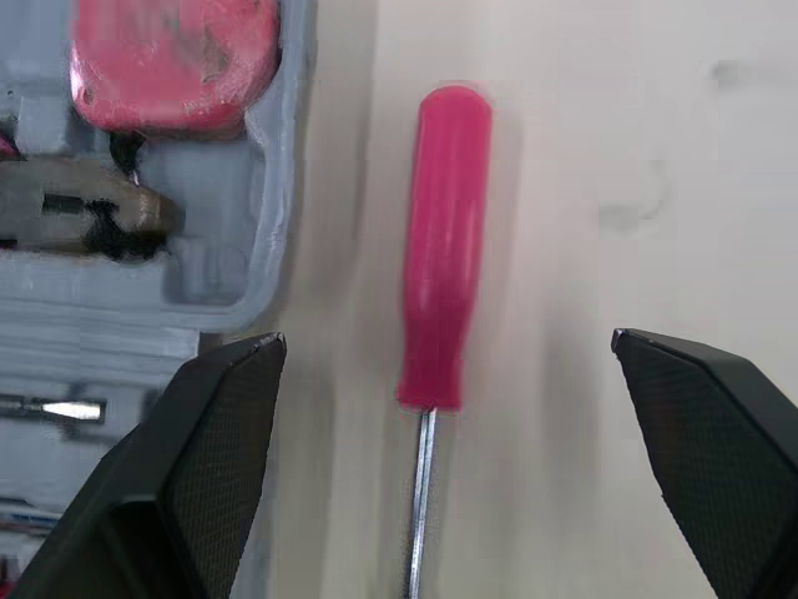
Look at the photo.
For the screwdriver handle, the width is 2.0 centimeters.
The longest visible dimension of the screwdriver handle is 8.6 centimeters.
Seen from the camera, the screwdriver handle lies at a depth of 12.8 centimeters.
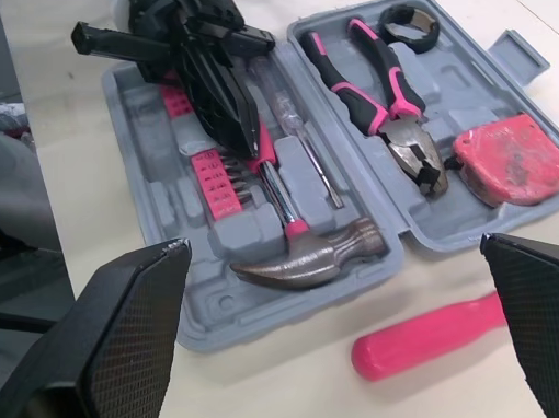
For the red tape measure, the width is 5.9 centimeters.
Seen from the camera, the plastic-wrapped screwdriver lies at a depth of 25.8 centimeters.
